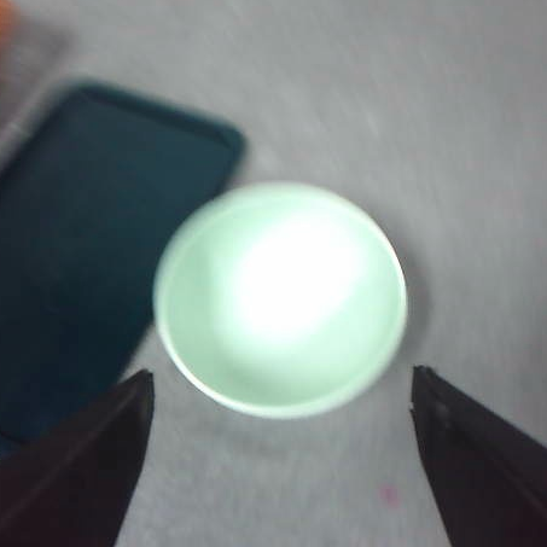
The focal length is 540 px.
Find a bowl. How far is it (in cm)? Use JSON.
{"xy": [280, 297], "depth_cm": 36.2}
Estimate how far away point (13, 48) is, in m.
0.467
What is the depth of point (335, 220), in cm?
33.8
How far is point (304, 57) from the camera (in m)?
0.457
